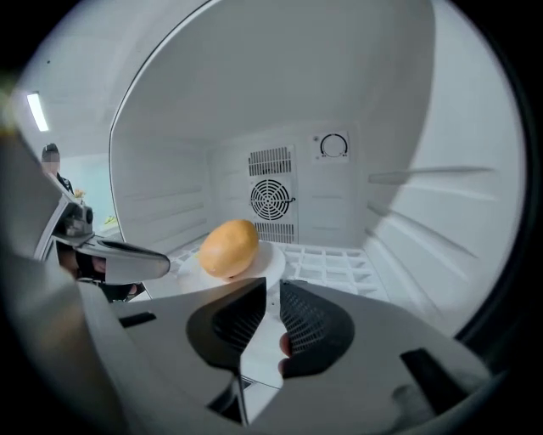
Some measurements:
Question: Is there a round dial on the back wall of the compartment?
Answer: Yes, there is.

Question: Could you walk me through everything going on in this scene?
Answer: A gripper with dark, textured fingertips points into a pale compartment with ridged side walls, a vented back panel and a slatted white shelf. A yellow-orange oval item rests on a plate inside. Off to the left, outside the compartment, a person in a dark cap and a bright ceiling light can be seen.

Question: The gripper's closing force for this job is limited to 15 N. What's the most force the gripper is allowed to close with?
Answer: The closing force is limited to 15 N.

Question: depth from camera for the point at (x=198, y=177)
Answer: 27.5 centimeters

Question: closer to camera: the point at (x=339, y=160) or the point at (x=376, y=242)?
Answer: the point at (x=376, y=242)

Question: How much farther from the camera is the point at (x=271, y=198) than the white plate at (x=269, y=254)?
Answer: 4.4 centimeters

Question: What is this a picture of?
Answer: It's a wide-angle view from a gripper reaching into a white, fridge-like compartment where a rounded yellow-orange item sits on a white plate.

